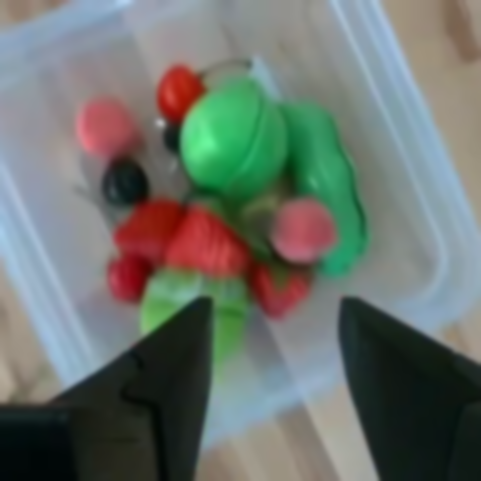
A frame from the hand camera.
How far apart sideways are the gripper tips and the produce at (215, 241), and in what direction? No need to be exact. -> left by 23 millimetres
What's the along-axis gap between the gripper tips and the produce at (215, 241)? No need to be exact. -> 79 millimetres
